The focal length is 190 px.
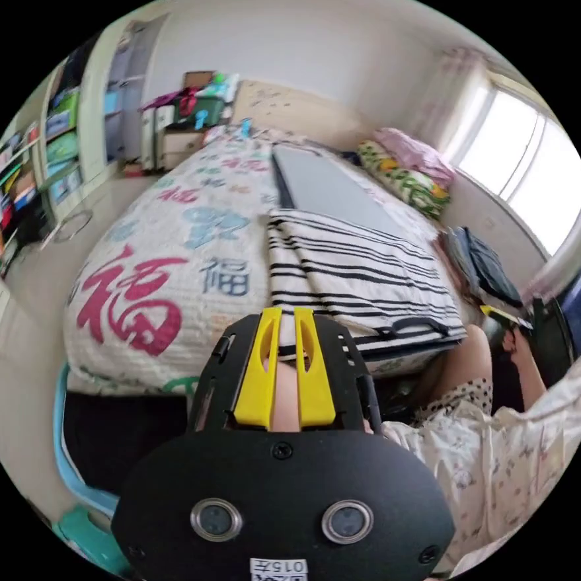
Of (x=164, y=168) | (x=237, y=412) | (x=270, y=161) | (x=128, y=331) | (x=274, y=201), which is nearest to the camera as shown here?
(x=237, y=412)

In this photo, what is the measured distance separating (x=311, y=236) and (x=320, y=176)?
67.9 cm

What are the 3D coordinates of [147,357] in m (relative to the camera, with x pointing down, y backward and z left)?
(0.114, -0.259, 0.256)

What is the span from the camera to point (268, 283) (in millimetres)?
363

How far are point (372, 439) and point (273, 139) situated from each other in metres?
2.215

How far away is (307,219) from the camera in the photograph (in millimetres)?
548

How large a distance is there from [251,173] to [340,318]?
781mm

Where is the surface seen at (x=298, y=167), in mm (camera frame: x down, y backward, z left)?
(-709, -948, -48)

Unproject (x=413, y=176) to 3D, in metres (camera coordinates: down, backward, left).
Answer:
(-1.051, -1.293, -1.104)

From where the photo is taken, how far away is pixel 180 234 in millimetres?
390

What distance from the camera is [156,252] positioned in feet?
1.074

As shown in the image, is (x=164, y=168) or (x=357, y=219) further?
(x=164, y=168)

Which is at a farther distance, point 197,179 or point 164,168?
point 164,168

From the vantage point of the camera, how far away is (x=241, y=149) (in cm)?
109.9

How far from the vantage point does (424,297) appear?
1.596ft

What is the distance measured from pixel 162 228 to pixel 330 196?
0.653 metres

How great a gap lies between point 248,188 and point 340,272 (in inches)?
19.13

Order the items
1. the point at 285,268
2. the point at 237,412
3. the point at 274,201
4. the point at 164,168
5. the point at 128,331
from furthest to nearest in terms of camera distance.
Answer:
1. the point at 164,168
2. the point at 274,201
3. the point at 285,268
4. the point at 128,331
5. the point at 237,412

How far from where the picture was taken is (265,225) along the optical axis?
0.506 meters

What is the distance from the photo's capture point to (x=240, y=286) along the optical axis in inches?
13.36

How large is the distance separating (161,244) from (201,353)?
256 mm

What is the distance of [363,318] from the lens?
0.362 m

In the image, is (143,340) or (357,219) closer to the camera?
(143,340)
